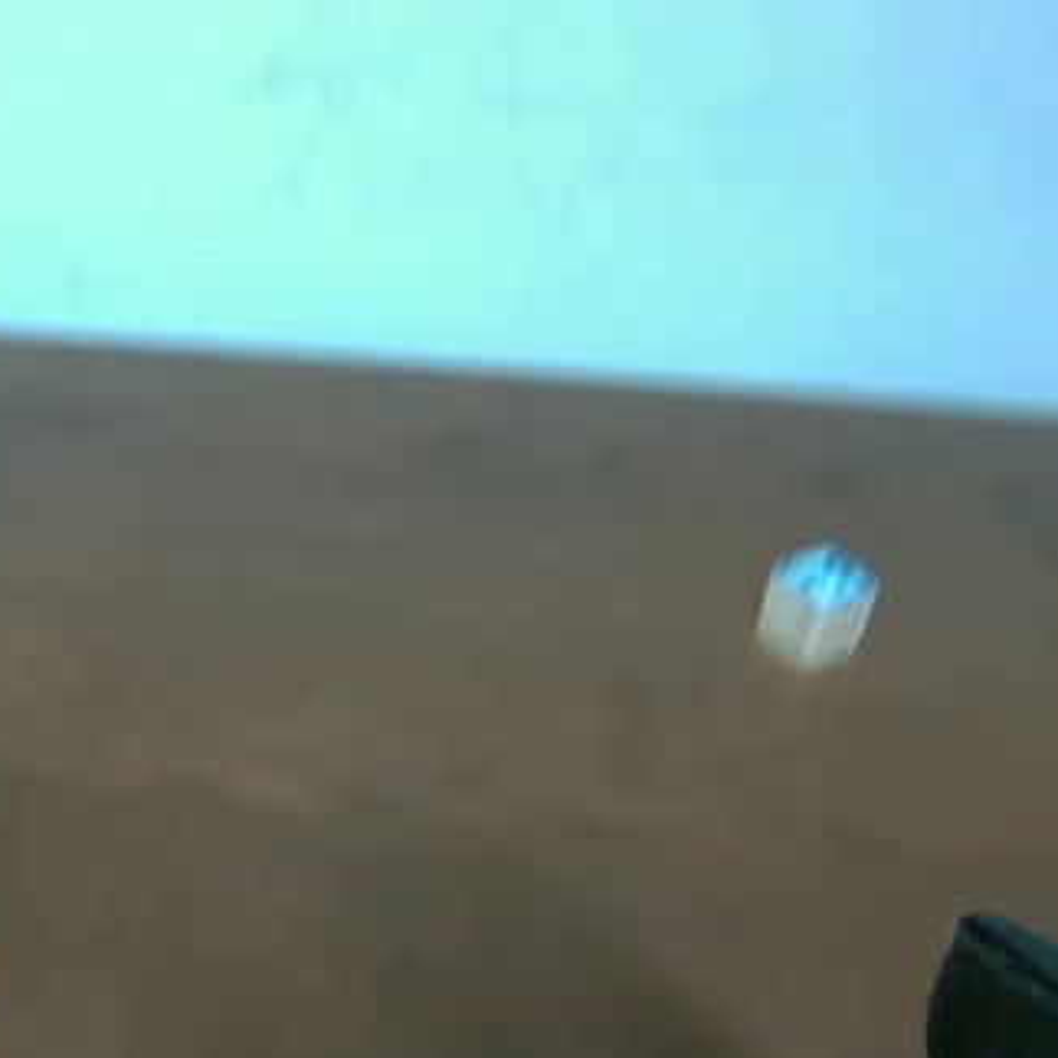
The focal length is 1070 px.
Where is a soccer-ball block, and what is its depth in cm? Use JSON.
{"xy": [817, 594], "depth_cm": 40.9}
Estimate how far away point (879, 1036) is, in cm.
29.2
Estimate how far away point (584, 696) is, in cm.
40.2
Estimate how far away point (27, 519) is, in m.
0.484
